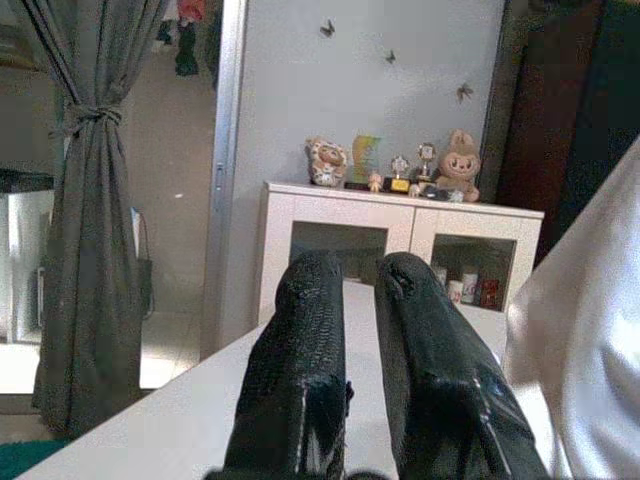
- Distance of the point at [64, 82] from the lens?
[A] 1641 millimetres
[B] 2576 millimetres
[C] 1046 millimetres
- [C]
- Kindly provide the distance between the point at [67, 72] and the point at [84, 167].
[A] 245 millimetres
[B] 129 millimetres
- [A]
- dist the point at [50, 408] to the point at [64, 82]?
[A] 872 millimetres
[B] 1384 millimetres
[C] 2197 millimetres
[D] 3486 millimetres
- [A]
